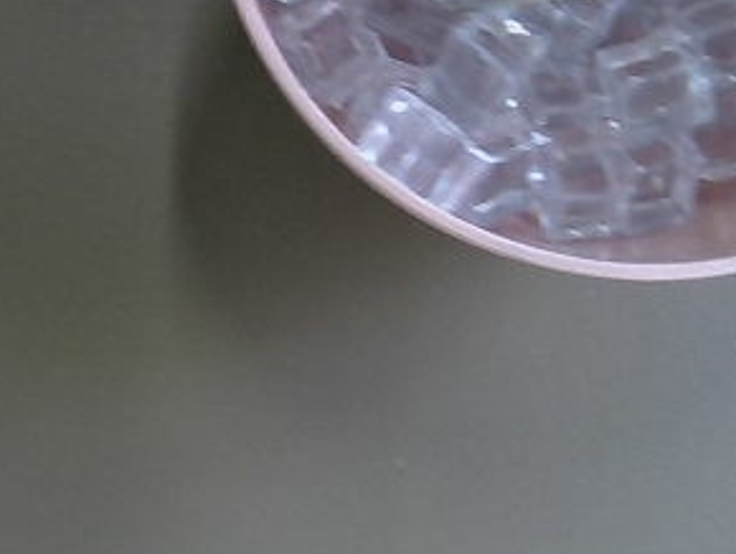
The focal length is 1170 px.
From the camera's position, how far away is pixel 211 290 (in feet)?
1.131

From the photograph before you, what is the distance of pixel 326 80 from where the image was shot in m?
0.295

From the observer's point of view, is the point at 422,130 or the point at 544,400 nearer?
the point at 422,130

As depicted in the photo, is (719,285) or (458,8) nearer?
(458,8)

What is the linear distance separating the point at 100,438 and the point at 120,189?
73 mm

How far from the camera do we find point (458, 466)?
0.349 m

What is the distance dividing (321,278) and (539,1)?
10.4 centimetres

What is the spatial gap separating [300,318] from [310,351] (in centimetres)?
1.0

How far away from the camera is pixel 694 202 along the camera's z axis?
0.306m

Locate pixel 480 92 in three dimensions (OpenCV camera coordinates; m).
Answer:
(0.028, -0.046, 0.299)

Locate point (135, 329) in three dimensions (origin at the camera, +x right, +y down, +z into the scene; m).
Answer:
(-0.068, 0.015, 0.341)

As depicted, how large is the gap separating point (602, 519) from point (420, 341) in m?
0.075

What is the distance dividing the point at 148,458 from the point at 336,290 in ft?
0.242

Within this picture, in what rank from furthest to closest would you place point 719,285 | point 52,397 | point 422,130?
1. point 719,285
2. point 52,397
3. point 422,130

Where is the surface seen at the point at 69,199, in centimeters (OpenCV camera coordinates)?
(-8.8, -2.3, 34.2)

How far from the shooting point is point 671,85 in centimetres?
30.6

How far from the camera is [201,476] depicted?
339 millimetres

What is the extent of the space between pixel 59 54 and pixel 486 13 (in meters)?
0.131

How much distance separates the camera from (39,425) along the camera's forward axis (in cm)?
33.5

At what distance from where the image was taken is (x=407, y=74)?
29.6 centimetres

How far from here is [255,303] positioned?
34.6cm

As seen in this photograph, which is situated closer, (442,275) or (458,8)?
(458,8)

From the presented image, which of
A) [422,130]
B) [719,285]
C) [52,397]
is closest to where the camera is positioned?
[422,130]
